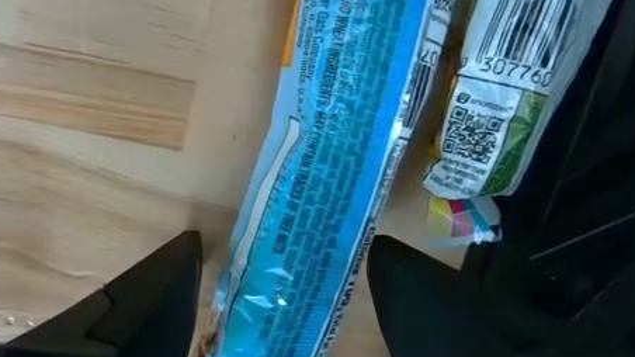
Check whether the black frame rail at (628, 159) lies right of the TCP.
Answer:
Yes.
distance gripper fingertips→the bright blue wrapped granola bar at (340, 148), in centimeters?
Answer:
3.3 cm.
